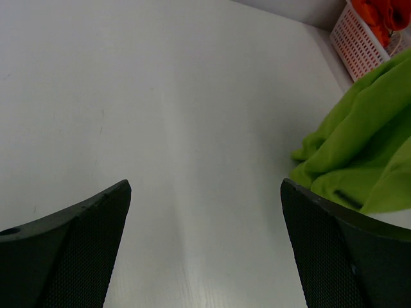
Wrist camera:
For alignment with the green shorts at (366, 147), is a left correction of the hand required? (yes/no) No.
how far till the fingertips are even with the green shorts at (366, 147)
(Unit: millimetres) 134mm.
